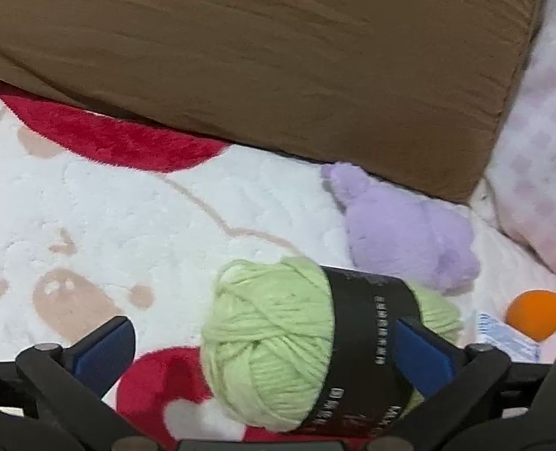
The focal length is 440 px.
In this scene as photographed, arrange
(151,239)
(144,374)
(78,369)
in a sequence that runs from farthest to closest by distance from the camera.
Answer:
(151,239), (144,374), (78,369)

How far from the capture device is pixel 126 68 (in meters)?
0.244

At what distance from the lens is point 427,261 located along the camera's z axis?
24.9 centimetres

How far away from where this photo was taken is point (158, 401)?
0.181m

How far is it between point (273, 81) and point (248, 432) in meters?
0.203

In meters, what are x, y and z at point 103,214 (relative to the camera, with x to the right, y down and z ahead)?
(-0.095, -0.006, 0.225)

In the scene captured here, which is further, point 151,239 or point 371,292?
point 151,239

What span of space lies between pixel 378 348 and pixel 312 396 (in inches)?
1.25

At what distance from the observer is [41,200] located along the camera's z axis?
0.697 feet

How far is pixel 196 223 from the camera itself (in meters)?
0.246

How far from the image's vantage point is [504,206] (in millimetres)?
342

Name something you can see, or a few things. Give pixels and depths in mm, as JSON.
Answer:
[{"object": "light green yarn ball", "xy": [278, 356], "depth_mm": 156}]

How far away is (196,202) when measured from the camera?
0.832ft

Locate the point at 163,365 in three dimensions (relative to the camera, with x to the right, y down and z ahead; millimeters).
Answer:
(-53, 66, 192)

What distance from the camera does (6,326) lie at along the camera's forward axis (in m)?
0.169

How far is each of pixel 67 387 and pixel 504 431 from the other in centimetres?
8.1

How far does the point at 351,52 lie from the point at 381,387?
200 mm

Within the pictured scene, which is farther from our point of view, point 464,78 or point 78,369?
point 464,78
